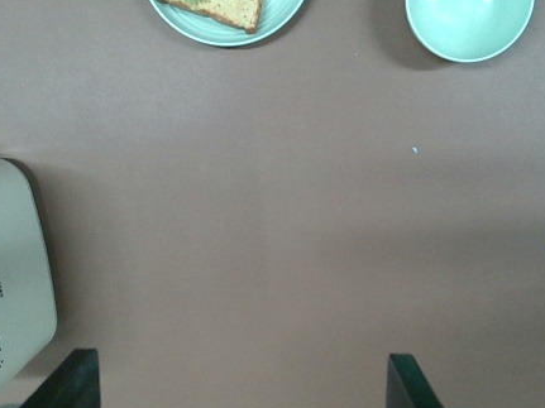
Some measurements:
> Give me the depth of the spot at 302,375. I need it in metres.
0.644m from the camera.
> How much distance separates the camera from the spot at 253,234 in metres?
I'd estimate 0.613m.
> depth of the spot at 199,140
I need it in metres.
The depth is 0.595m.
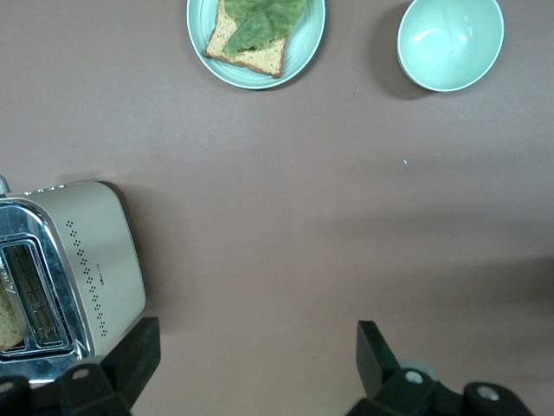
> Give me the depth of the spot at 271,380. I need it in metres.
0.627m from the camera.
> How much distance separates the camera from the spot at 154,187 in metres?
I'd estimate 0.563m.
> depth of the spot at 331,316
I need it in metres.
The depth is 0.592m.
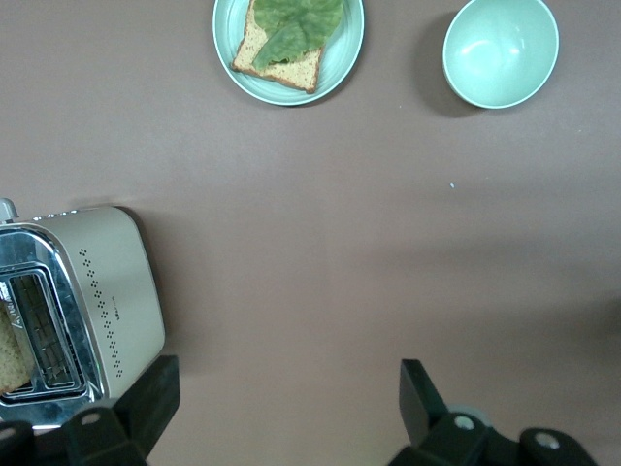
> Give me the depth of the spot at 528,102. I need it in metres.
0.509m from the camera.
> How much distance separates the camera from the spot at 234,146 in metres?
I'd estimate 0.547m.
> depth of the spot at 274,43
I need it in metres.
The depth is 0.476m.
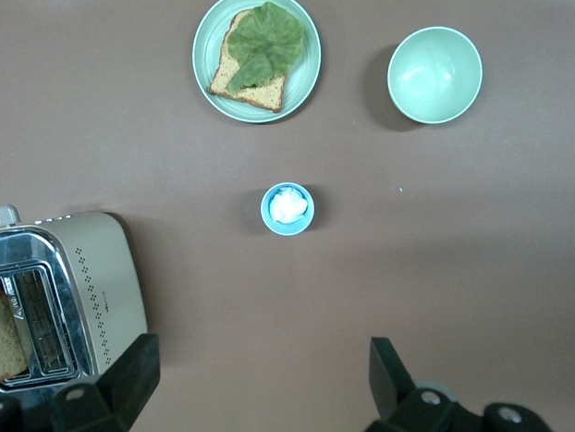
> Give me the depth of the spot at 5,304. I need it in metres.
0.459m from the camera.
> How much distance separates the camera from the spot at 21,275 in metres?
I'd estimate 0.454m.
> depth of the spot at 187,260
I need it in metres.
The depth is 0.622m.
